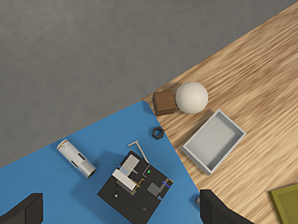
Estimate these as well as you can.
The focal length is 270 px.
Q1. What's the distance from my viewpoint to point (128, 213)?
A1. About 0.379 metres.

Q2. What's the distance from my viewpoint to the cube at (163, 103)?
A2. About 0.462 metres.

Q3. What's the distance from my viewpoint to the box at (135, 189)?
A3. About 0.390 metres.

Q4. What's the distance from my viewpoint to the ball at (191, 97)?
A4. About 0.447 metres.

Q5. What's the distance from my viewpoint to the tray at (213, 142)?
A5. About 0.477 metres.

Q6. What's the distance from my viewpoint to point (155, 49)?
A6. About 1.637 metres.

